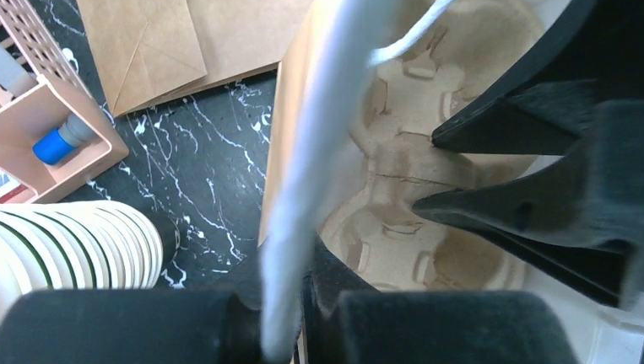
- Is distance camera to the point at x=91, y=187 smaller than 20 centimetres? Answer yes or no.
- no
